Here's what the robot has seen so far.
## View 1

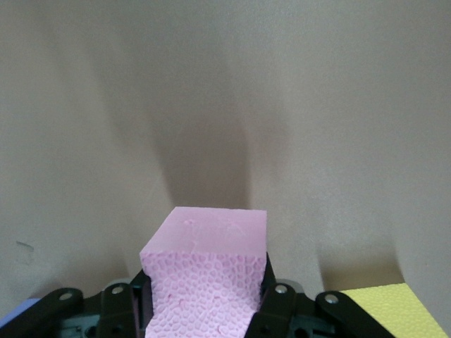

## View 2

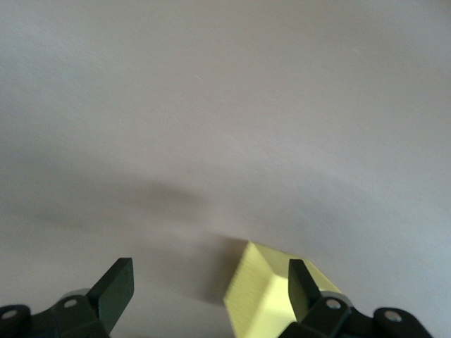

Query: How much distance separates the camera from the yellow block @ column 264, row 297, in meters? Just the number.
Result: 0.188
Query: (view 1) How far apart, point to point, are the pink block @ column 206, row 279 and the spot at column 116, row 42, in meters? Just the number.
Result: 0.199
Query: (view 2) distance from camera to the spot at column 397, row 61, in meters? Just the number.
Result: 0.243
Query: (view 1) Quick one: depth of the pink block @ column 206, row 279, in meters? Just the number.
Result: 0.125
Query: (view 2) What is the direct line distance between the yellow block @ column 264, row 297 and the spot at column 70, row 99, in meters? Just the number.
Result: 0.196
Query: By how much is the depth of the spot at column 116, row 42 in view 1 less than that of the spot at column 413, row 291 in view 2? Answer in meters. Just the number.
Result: 0.067
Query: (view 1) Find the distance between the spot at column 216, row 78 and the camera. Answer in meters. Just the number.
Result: 0.215
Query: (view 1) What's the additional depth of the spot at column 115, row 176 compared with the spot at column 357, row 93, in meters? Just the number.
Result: 0.044
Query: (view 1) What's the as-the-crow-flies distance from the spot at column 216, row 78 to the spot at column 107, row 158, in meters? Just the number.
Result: 0.120
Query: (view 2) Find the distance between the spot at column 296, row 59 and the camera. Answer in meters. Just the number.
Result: 0.225
